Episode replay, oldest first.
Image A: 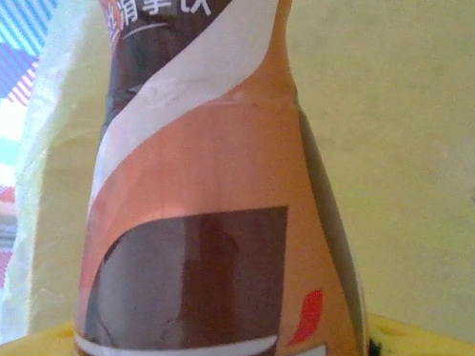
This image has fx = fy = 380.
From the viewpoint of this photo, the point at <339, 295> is 6 cm away.
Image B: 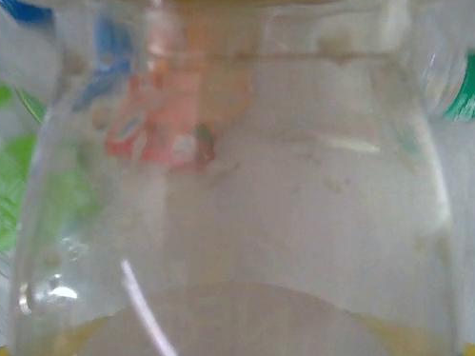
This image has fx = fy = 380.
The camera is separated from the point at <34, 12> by 21 cm.
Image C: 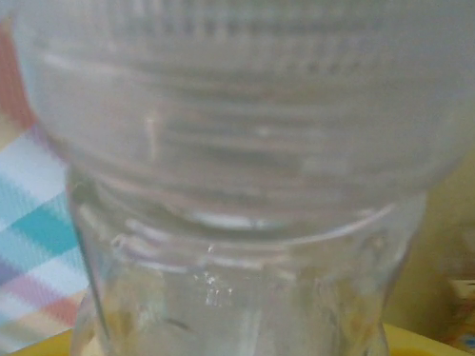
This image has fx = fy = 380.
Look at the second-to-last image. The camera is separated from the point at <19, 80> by 24 cm.
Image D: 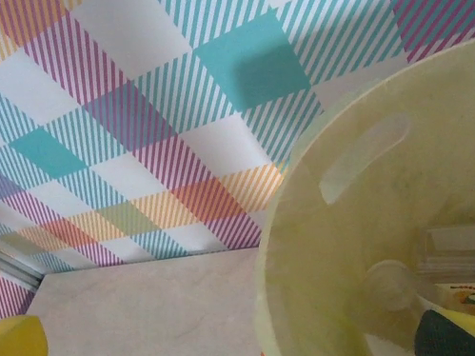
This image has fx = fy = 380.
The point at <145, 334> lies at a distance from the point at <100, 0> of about 52 cm.
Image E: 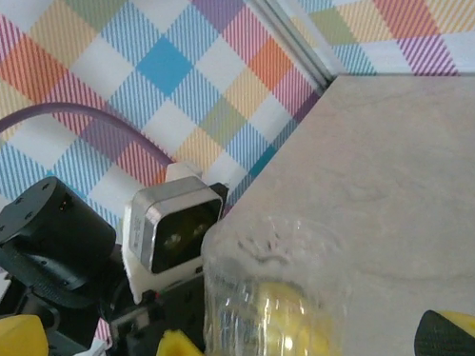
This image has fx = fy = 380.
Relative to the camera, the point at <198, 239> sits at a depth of 20 cm.
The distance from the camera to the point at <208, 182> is 86 cm.
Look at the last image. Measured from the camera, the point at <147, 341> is 18 cm away.
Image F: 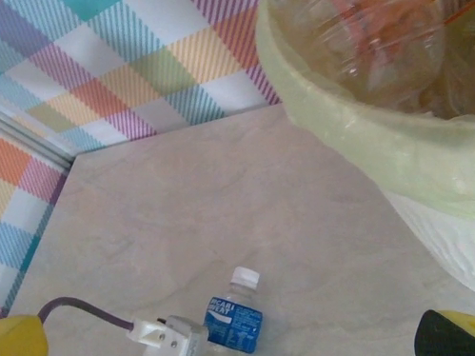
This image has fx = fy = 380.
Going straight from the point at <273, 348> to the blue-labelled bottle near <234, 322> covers 6 cm.
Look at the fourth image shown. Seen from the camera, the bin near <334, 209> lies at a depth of 28 cm.
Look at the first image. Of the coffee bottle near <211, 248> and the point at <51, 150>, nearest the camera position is the coffee bottle near <211, 248>.
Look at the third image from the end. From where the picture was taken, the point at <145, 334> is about 62 cm away.
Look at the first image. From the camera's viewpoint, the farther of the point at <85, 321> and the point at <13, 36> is the point at <13, 36>.
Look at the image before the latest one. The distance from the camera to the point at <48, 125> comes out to 69 cm.
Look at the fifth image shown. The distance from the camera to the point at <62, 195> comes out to 23 cm.
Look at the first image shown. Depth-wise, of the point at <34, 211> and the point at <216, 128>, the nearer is the point at <216, 128>.
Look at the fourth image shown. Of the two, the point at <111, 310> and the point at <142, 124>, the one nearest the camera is the point at <142, 124>.
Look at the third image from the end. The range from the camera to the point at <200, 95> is 41 cm.
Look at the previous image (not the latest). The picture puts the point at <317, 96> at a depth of 93 cm.
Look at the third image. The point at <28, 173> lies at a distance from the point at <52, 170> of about 3 cm.
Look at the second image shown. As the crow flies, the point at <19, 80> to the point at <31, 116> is 6 cm.
